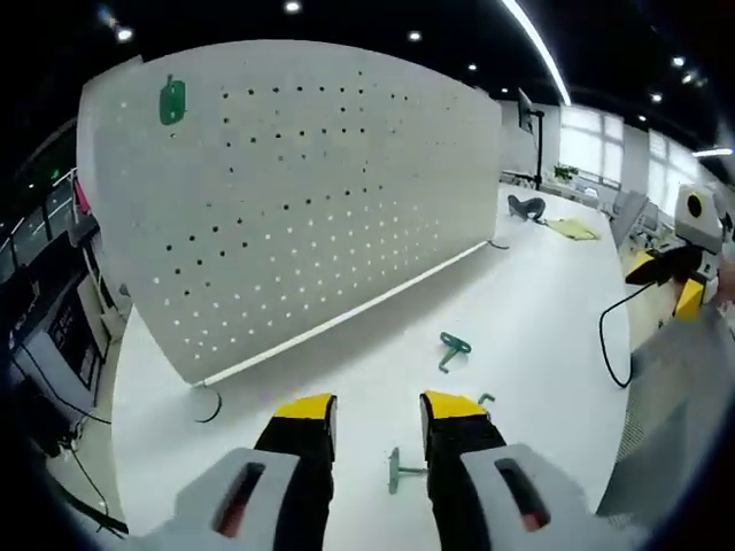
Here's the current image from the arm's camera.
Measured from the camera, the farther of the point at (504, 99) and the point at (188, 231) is the point at (504, 99).
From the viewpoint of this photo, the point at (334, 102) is 21.0 cm away.
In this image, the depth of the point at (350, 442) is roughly 19.2 cm.
